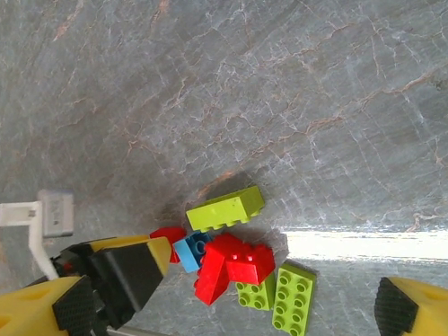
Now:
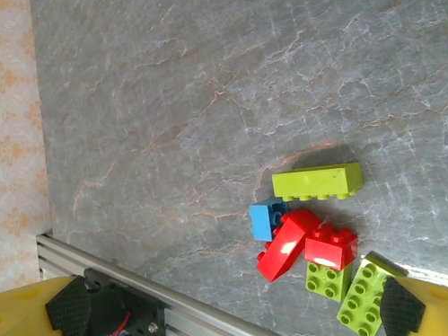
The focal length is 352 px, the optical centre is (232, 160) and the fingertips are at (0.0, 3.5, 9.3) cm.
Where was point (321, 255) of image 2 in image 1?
[242, 274]
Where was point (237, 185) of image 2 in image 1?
[167, 222]
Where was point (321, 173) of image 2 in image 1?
[223, 203]
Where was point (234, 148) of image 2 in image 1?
[157, 190]
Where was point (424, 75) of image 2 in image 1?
[285, 103]
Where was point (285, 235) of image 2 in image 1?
[209, 262]
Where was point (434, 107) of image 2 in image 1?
[300, 129]
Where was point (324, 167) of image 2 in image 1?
[225, 197]
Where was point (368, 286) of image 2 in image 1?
[288, 291]
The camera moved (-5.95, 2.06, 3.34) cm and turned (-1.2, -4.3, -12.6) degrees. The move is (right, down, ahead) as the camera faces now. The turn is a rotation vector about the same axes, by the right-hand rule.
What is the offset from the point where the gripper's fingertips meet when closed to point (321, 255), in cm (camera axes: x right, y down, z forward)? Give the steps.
In image 1: (242, 274)
Lens distortion: small
With the camera's turn undone = (242, 274) rotated by (1.2, 4.3, 12.6) degrees = (244, 269)
Parallax in x = 244 − 321 = -77 px
Pixels from centre = 244 − 232 = 12 px
Depth = (focal length × move right − pixels from centre × move ahead) ÷ parallax = (352 × (-5.95) − 12 × 3.34) ÷ (-77) = (-2094.4 − 40.08) ÷ (-77) = -2134.48 ÷ (-77) = 27.7 cm
Right of the camera = (x − centre x) × depth ÷ focal length = (321 − 232) × 27.7 ÷ 352 = 7.0 cm
Down from the camera = (y − centre y) × depth ÷ focal length = (255 − 160) × 27.7 ÷ 352 = 7.5 cm
From the fingertips = (right, down, depth) − fingertips = (7.0, 7.5, 27.7) − (0.0, 3.5, 9.3) = (7.0, 4.0, 18.4) cm
Between the fingers? no
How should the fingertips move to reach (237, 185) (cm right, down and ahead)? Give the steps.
In image 1: (167, 222)
Lens distortion: small
With the camera's turn undone = (167, 222) rotated by (1.2, 4.3, 12.6) degrees = (183, 201)
Parallax in x = 183 − 237 = -54 px
Pixels from centre = 183 − 232 = -49 px
Depth = (focal length × move right − pixels from centre × move ahead) ÷ parallax = (352 × (-5.95) − (-49) × 3.34) ÷ (-54) = (-2094.4 − (-163.66)) ÷ (-54) = -1930.74 ÷ (-54) = 35.8 cm
Right of the camera = (x − centre x) × depth ÷ focal length = (237 − 232) × 35.8 ÷ 352 = 0.5 cm
Down from the camera = (y − centre y) × depth ÷ focal length = (185 − 160) × 35.8 ÷ 352 = 2.5 cm
From the fingertips = (right, down, depth) − fingertips = (0.5, 2.5, 35.8) − (0.0, 3.5, 9.3) = (0.5, -1.0, 26.5) cm
Between the fingers? no
